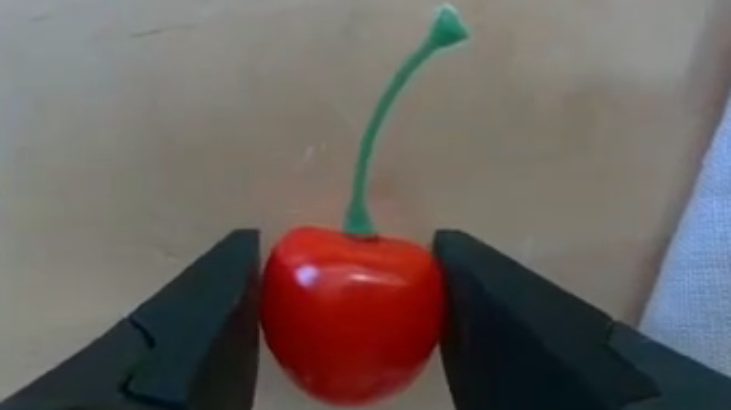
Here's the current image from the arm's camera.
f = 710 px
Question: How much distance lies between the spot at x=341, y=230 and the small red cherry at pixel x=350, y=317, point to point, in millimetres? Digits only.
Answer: 20

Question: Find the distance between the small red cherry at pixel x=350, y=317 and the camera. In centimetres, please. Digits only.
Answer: 9.5

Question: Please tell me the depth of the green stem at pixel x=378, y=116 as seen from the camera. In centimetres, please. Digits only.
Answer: 10.8

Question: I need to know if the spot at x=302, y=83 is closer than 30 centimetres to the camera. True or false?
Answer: true

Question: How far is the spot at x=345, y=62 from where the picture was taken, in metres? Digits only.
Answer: 0.105

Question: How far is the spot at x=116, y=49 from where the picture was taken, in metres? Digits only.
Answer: 0.102

